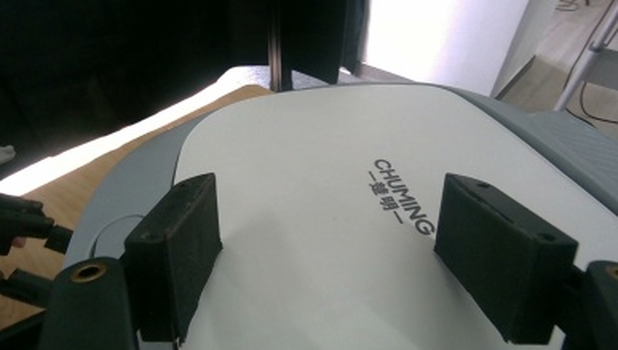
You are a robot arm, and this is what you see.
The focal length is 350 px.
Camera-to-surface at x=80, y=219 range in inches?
5 in

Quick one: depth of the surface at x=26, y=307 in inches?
14 in

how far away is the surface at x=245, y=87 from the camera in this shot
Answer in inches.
27 in

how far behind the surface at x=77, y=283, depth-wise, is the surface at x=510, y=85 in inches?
72 in

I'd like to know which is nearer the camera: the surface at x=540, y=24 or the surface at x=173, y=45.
the surface at x=173, y=45

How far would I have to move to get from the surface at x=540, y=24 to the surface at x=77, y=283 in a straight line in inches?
89 in

